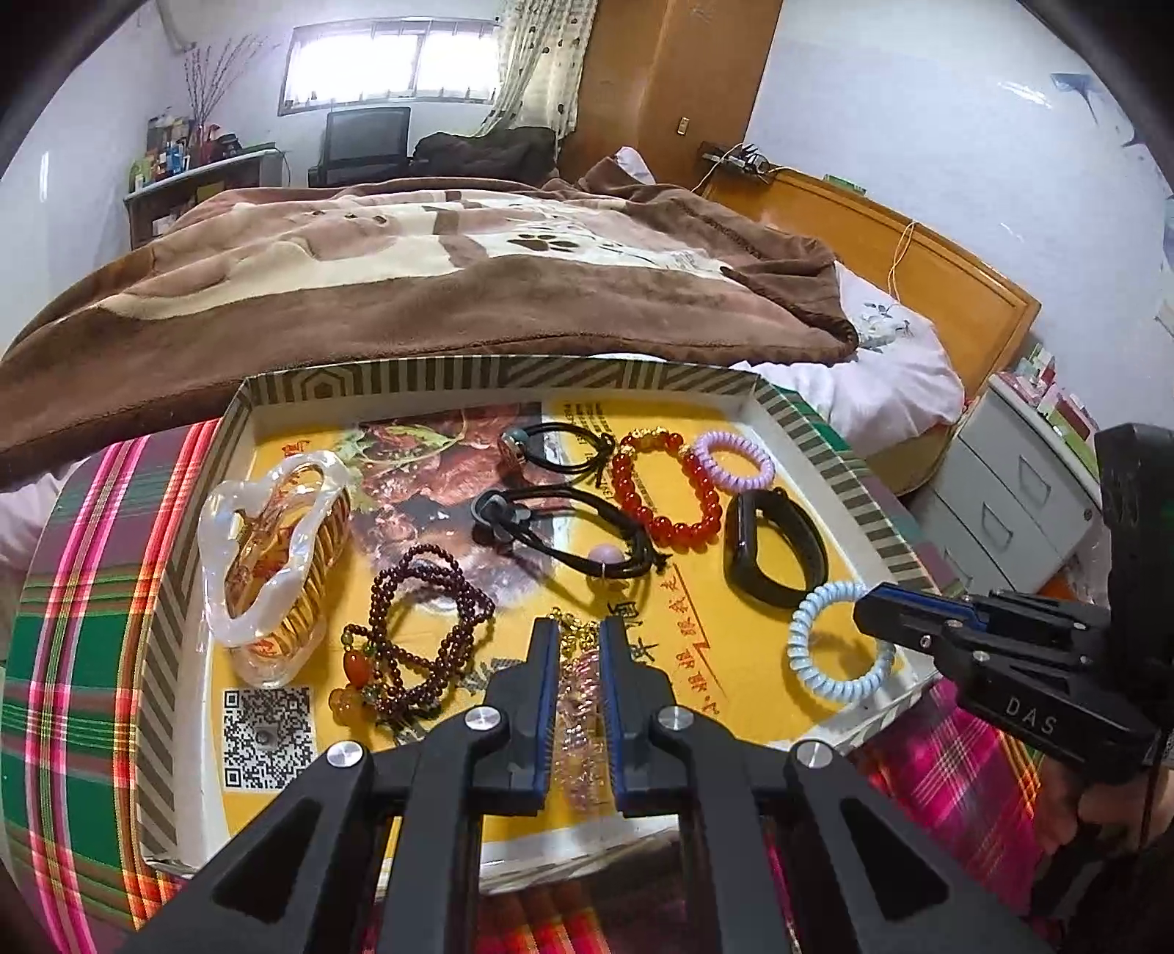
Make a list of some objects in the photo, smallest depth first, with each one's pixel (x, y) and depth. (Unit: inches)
red bead bracelet: [372, 661]; 5.3 in
light blue coil hair tie: [854, 690]; 5.9 in
black hair tie: [500, 514]; 7.2 in
red bead bracelet: [663, 532]; 8.1 in
black hair tie: [513, 442]; 8.5 in
purple coil hair tie: [702, 448]; 10.0 in
brown blanket: [246, 282]; 16.1 in

